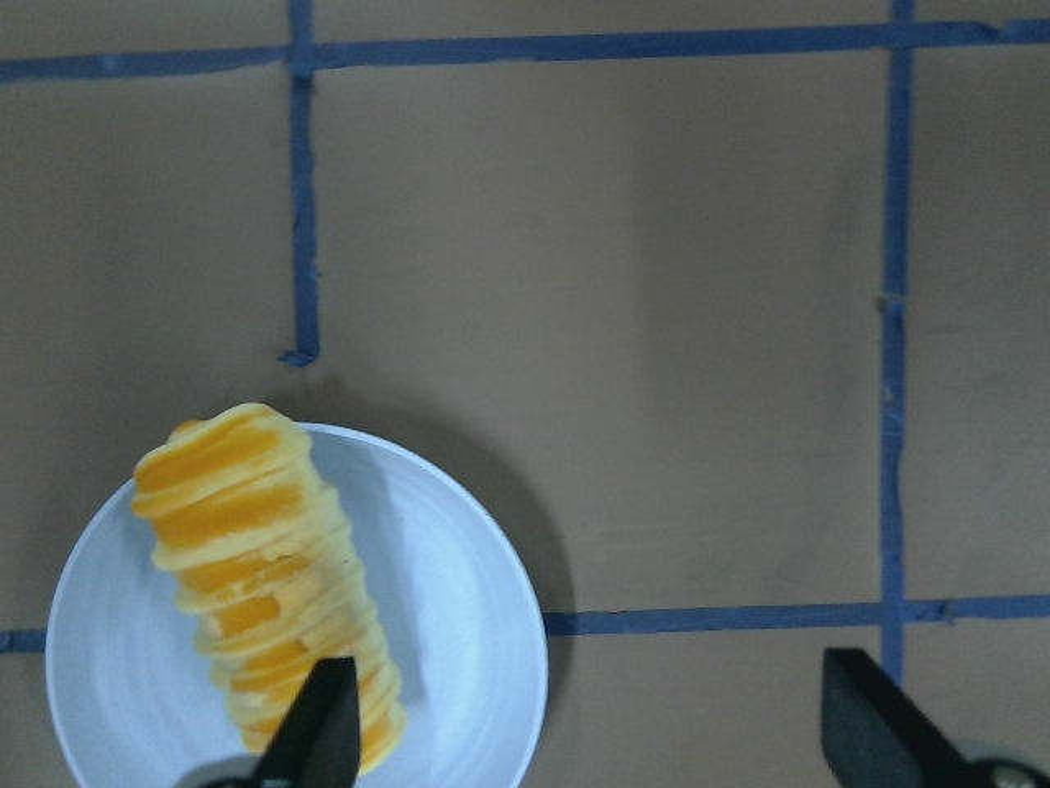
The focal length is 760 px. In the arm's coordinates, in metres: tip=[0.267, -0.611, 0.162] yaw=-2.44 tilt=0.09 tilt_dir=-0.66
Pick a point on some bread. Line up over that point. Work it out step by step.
Bread: at (271, 581)
Where the gripper would land: (566, 530)
Gap right in the image ~ -0.105 m
Gap up in the image ~ -0.006 m
Image right, in the arm's axes = (cos(yaw), sin(yaw)) = (cos(-2.44), sin(-2.44)) = (-0.764, -0.645)
Image up, in the arm's axes = (-sin(yaw), cos(yaw)) = (0.645, -0.764)
Move = gap right * image right + gap up * image up = -0.105 * (-0.764, -0.645) + (-0.006) * (0.645, -0.764) = (0.076, 0.072) m
Goal = tip + move = (0.267, -0.611) + (0.076, 0.072) = (0.343, -0.539) m
Distance to move = sqrt(0.076**2 + 0.072**2) = 0.105 m
Already lined up (within 0.02 m)? 0.105 >= 0.02, so no
